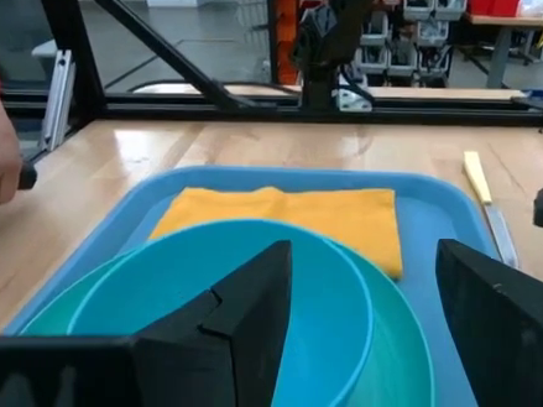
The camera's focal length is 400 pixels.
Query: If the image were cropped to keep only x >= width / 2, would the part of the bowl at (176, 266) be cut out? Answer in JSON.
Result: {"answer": "yes"}
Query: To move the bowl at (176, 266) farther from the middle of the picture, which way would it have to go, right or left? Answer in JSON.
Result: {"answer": "left"}
